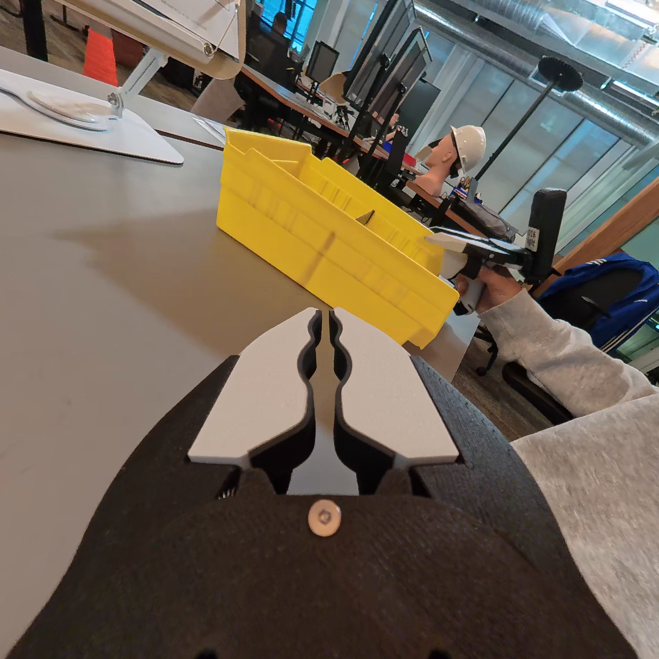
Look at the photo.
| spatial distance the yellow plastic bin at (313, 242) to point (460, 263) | 9 inches |
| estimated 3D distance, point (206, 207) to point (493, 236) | 65 inches |
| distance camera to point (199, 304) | 9 inches |
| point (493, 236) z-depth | 61 inches |
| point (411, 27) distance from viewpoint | 40 inches |
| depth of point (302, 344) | 4 inches |
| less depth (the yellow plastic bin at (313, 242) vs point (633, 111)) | the yellow plastic bin at (313, 242) |
